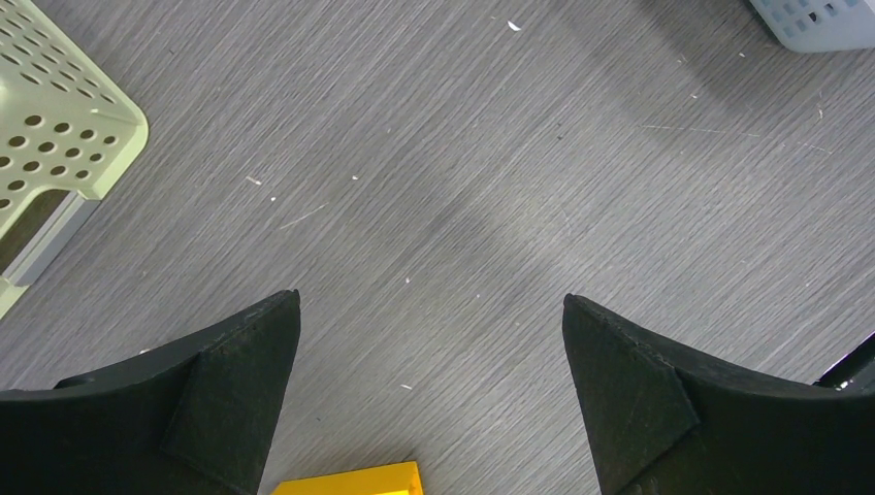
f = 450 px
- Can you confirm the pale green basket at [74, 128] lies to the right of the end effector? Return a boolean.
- False
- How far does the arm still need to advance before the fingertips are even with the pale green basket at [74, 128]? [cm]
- 13.4 cm.
